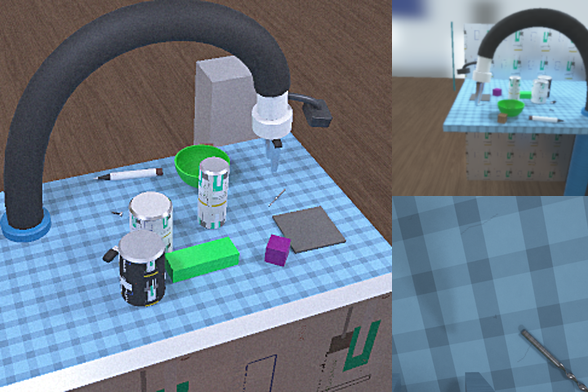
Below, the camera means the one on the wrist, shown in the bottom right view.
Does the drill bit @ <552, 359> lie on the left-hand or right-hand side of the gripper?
Hmm, right.
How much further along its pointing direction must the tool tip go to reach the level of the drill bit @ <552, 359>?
0.017 m from the fingertips.
